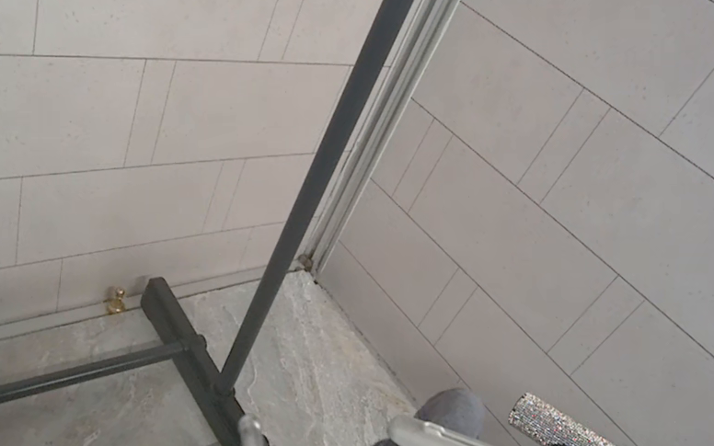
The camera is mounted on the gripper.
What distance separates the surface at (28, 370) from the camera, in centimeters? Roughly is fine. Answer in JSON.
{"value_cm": 65}

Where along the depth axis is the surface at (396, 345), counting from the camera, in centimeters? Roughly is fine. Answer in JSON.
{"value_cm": 99}

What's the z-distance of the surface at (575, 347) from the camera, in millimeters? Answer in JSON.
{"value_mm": 812}

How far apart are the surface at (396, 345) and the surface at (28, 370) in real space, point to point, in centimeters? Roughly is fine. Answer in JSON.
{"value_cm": 55}

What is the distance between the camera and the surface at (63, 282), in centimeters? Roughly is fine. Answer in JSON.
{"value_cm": 73}

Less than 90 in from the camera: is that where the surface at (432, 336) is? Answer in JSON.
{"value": true}

